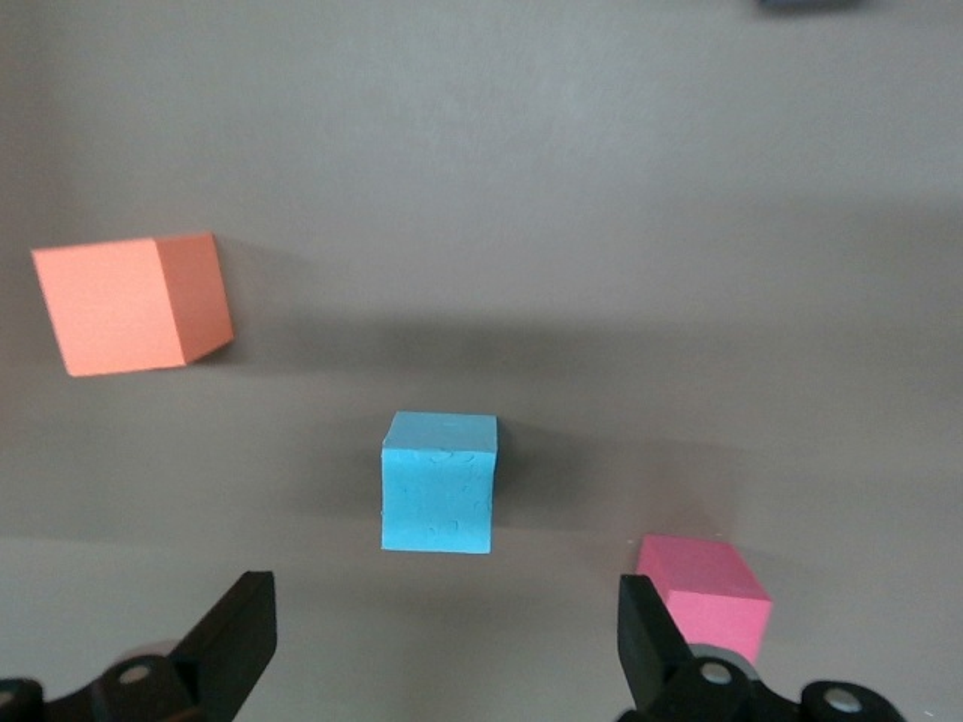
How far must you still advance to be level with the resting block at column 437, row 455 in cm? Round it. 14
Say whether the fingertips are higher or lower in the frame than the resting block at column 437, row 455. lower
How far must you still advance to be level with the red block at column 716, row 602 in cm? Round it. 15
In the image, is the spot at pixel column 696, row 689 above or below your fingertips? below
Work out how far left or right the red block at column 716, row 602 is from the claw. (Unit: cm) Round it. 14 right
